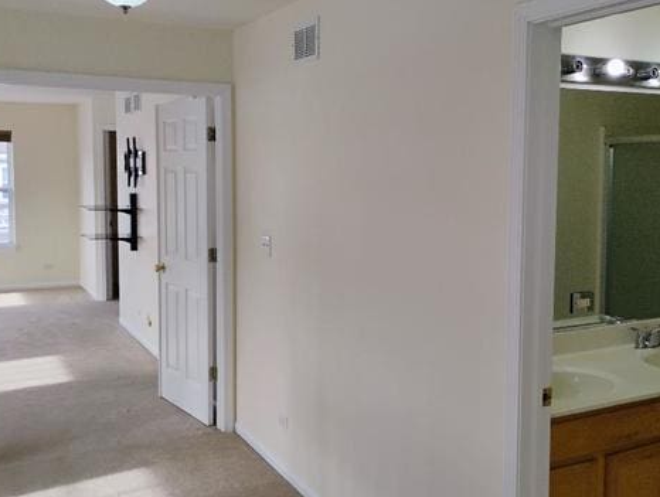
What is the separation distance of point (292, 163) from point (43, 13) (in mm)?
1580

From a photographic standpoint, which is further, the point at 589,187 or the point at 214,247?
the point at 214,247

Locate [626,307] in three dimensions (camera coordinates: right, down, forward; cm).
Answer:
(135, 27, 326)

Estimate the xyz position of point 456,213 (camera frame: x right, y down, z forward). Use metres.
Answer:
(0.43, -0.12, 2.44)

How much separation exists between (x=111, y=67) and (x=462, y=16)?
2.41 m

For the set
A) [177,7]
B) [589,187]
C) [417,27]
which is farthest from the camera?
[177,7]

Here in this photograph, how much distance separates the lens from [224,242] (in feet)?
14.5

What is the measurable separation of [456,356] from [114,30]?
9.15 ft

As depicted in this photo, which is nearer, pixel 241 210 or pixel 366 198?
pixel 366 198

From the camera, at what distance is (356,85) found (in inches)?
120

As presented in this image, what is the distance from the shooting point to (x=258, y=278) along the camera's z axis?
13.6 ft

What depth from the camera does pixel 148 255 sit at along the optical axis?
6526 millimetres

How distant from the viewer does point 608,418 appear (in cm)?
253

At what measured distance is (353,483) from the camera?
3.23m

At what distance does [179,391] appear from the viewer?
5004mm

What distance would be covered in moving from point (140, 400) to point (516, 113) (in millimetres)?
3886

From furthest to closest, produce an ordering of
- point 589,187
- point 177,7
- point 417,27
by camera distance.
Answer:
point 177,7
point 589,187
point 417,27

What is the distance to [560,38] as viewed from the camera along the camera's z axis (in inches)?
83.9

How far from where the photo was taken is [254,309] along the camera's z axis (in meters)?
4.25

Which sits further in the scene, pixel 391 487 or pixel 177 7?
pixel 177 7

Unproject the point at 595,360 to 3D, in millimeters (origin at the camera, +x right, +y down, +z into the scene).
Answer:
(1122, 473, 3028)

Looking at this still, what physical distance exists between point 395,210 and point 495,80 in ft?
2.41

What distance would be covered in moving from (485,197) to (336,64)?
3.98 feet
